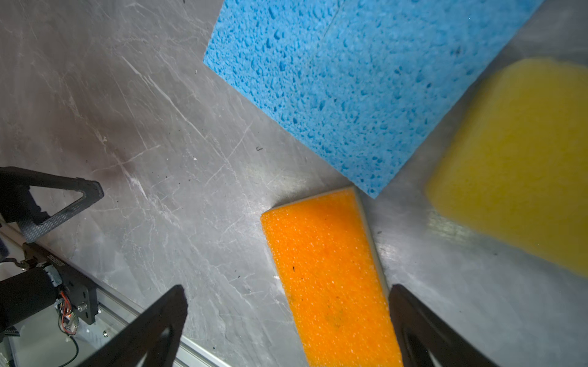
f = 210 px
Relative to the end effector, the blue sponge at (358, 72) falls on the right.
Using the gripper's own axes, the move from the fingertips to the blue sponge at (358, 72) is 41 mm to the right, 85 mm up and 65 mm forward.
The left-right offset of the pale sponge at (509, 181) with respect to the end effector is 99 mm to the right.
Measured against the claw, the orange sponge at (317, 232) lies right.
